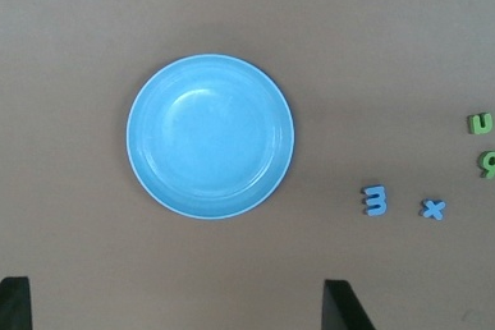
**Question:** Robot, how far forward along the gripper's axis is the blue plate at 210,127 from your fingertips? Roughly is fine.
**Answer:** 45 cm.

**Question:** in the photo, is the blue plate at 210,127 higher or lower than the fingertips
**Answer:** Higher.

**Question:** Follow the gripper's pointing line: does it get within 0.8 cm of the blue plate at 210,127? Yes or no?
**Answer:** No.

